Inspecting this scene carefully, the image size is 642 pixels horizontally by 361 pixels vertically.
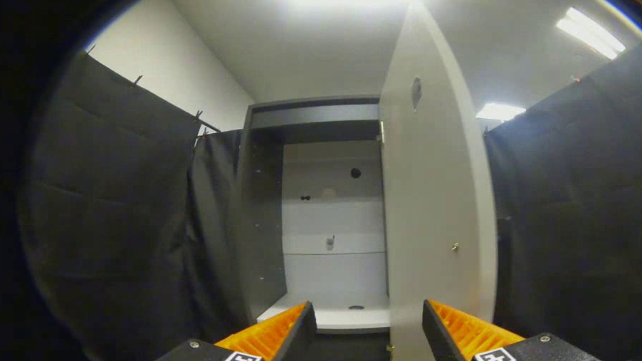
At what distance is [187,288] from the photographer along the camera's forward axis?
98.1 centimetres

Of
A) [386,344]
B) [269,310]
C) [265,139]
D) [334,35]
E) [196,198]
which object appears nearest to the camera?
[386,344]

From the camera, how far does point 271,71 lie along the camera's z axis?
7.657 ft

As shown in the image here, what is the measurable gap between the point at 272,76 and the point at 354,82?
956mm

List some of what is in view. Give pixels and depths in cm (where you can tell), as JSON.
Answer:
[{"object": "small knob", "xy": [455, 247]}, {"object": "white bottom shelf", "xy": [345, 315], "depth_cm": 50.4}, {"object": "tall grey cabinet", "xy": [310, 154], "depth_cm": 87.6}]

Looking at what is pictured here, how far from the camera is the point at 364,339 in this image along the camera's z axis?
438 millimetres

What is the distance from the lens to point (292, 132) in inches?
27.24

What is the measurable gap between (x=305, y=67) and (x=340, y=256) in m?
2.305

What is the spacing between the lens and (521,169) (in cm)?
84.5

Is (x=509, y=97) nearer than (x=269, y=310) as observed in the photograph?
No

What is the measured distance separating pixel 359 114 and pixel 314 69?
6.965ft

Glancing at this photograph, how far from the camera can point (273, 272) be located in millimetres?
656

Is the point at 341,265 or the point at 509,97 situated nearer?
the point at 341,265

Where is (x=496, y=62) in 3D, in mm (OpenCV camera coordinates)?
(1656, -1509, 1594)

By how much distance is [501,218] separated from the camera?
0.908 meters

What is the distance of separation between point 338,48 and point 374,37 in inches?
14.42

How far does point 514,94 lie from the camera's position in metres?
1.932

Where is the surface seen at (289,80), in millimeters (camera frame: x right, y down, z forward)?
(-432, -1345, 2524)
